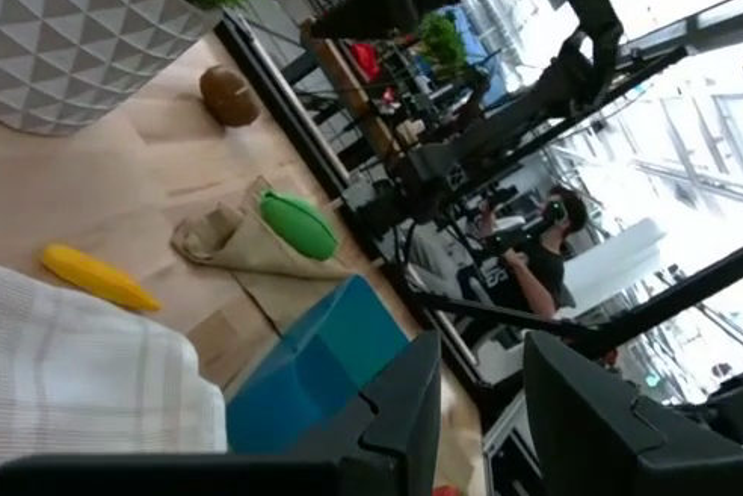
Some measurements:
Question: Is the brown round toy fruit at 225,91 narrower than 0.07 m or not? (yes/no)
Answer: yes

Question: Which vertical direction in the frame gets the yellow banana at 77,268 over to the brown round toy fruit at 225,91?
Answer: up

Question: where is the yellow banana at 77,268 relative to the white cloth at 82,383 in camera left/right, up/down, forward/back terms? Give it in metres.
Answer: left 0.037, up 0.049, forward 0.046

